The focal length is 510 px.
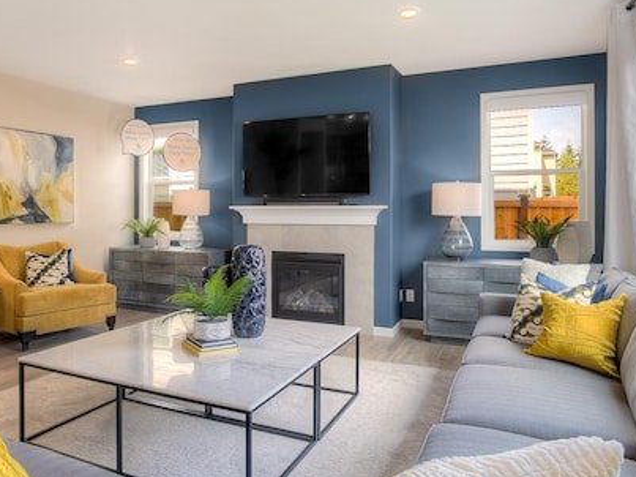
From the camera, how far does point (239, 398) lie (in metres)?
1.88

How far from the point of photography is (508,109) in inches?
186

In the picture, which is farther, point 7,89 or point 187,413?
point 7,89

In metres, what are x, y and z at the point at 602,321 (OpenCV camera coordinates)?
(1.25, 0.36, 2.42)

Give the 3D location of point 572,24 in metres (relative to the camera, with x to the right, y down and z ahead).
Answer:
(1.78, -1.52, 3.69)

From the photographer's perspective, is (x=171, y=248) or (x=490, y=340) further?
(x=171, y=248)

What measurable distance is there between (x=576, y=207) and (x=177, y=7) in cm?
371

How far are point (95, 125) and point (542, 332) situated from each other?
510cm

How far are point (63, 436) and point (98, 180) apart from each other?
388 cm

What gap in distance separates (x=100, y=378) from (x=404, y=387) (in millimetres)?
1959

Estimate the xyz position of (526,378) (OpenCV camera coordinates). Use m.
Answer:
(0.83, 0.56, 2.19)

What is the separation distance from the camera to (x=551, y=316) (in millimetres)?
2510

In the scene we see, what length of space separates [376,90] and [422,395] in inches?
107

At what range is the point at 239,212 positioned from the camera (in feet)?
17.5

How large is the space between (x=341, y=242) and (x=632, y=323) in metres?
2.80

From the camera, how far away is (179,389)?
1966mm

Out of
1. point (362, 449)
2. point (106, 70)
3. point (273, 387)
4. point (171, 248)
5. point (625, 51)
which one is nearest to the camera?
point (273, 387)

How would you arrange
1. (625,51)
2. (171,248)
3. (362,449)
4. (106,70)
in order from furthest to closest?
(171,248)
(106,70)
(625,51)
(362,449)

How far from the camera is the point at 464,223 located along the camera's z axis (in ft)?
16.2

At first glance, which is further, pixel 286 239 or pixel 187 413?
pixel 286 239

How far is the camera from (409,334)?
4.82 m

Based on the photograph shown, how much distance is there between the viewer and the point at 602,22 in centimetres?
367

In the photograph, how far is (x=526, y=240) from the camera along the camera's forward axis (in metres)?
4.78
